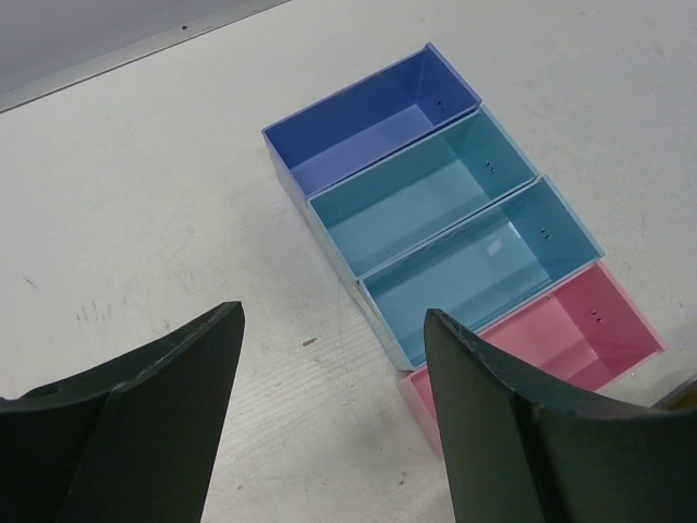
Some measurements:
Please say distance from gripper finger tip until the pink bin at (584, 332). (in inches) about 11.7 in
